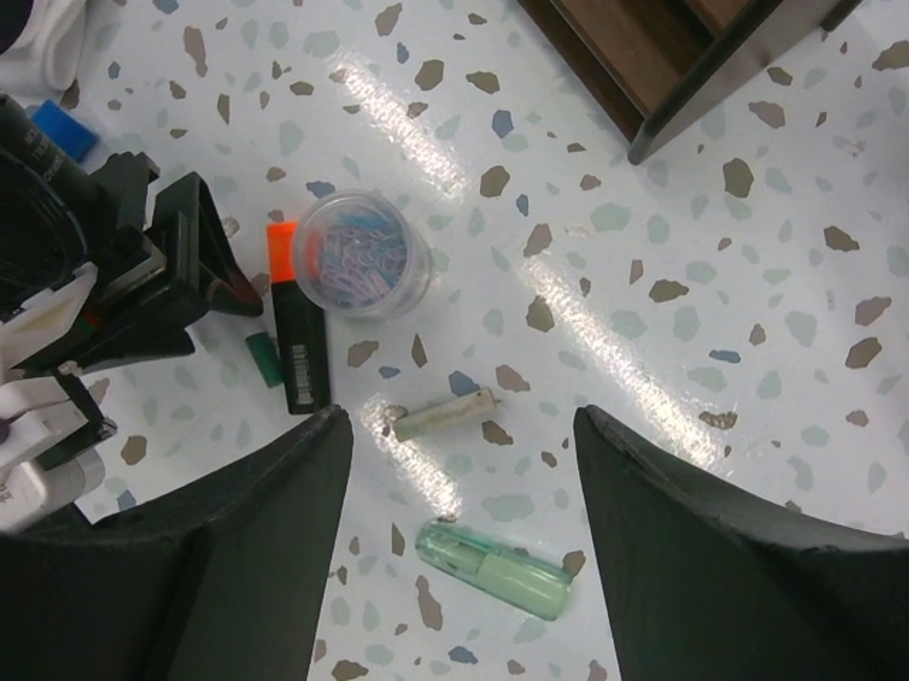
Whats the length of the highlighter located at (519, 580)
[A] 0.15 metres
[B] 0.09 metres
B
Work out how far the dark brown wooden desk organizer located at (658, 63) is from the highlighter located at (519, 580).
[A] 0.11 metres
[B] 0.40 metres
[C] 0.17 metres
[D] 0.26 metres
D
what depth is the dark brown wooden desk organizer at
[A] 0.18 metres
[B] 0.26 metres
B
How far does the highlighter located at (519, 580) lie from the point of view of this shot?
[A] 0.16 metres
[B] 0.29 metres
B
Determine whether the highlighter located at (519, 580) is wider than 0.06 metres.
[A] No
[B] Yes
A
